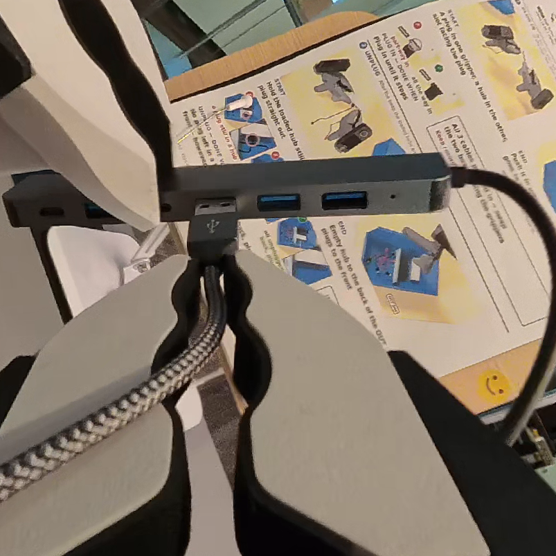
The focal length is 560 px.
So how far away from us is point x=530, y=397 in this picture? around 0.21 metres
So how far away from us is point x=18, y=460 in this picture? around 0.07 metres
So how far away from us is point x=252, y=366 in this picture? around 0.10 metres
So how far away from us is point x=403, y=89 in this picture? around 0.47 metres
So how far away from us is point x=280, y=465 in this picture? around 0.08 metres
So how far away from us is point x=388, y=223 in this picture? around 0.45 metres
